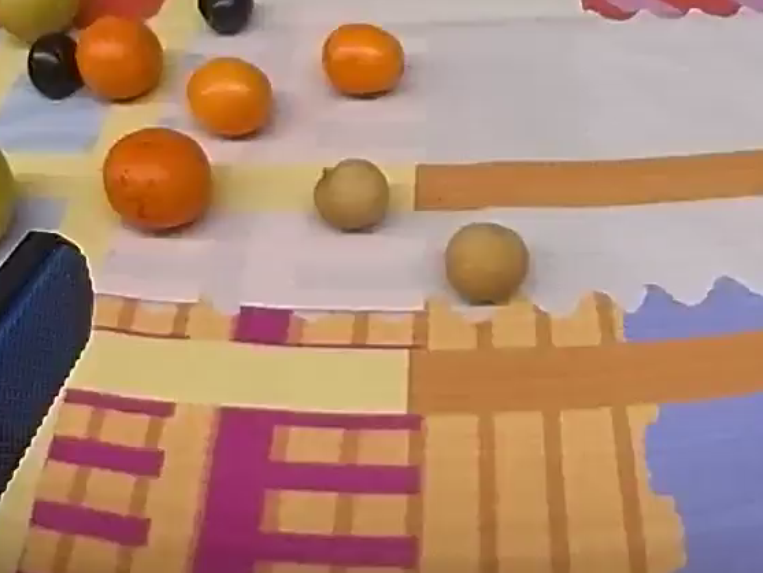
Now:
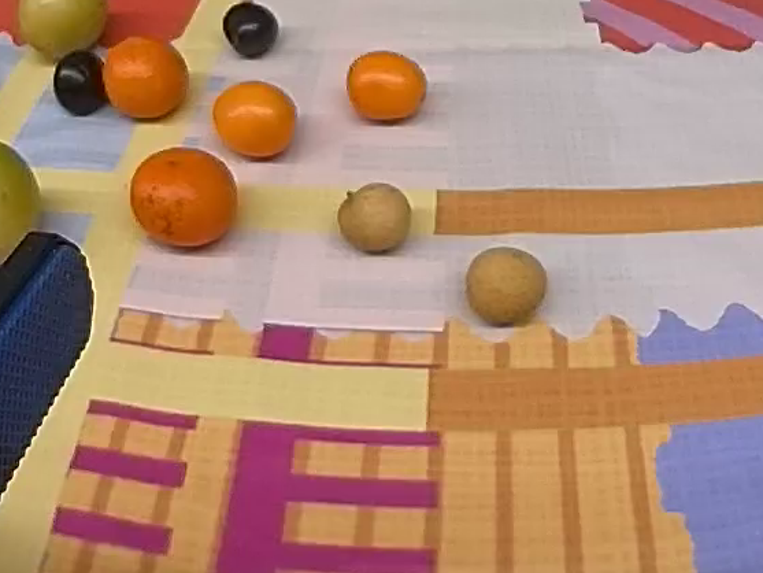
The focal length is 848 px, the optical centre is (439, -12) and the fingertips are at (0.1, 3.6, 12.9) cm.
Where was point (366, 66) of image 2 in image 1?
[342, 40]
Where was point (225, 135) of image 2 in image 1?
[199, 113]
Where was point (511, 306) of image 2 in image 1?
[492, 283]
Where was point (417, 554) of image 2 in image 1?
[399, 541]
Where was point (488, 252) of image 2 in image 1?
[468, 228]
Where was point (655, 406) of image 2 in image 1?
[642, 385]
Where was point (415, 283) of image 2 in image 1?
[394, 261]
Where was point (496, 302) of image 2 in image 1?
[477, 279]
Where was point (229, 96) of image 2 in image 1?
[203, 74]
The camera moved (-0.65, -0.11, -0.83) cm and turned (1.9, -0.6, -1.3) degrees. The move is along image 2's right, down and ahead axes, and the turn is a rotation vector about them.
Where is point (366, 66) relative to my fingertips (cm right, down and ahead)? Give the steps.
Same point in image 1: (342, 40)
Lens distortion: small
With the camera's turn undone = (342, 40) rotated by (-1.9, 0.6, 1.3) degrees = (349, 66)
Disparity in x = 349 - 366 = -17 px
Pixels from centre = 349 - 439 = -90 px
Depth = (focal length * move right - pixels from centre * move ahead) / disparity = (848 * (-0.65) - (-90) * (-0.83)) / (-17) = (-551.2 - 74.7) / (-17) = -625.9 / (-17) = 36.8 cm
Right of the camera = (x - centre x) * depth / focal length = (366 - 439) * 36.8 / 848 = -3.2 cm
Down from the camera = (y - centre y) * depth / focal length = (66 - (-12)) * 36.8 / 848 = 3.4 cm
Offset = (right, down, depth) - fingertips = (-3.2, 3.4, 36.8) - (0.1, 3.6, 12.9) = (-3.3, -0.2, 23.9) cm
If I closed now, would that point be between the fingertips? no
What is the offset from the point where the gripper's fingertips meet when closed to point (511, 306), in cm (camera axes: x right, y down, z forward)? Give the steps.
Same point in image 1: (492, 283)
Lens distortion: too large to triangulate
Estimated depth: about 27.1 cm
Right of the camera: about 2.4 cm
Down from the camera: about 10.7 cm
Offset = (right, down, depth) - fingertips = (2.4, 10.7, 27.1) - (0.1, 3.6, 12.9) = (2.3, 7.1, 14.2) cm
If I closed now, would that point be between the fingertips? no
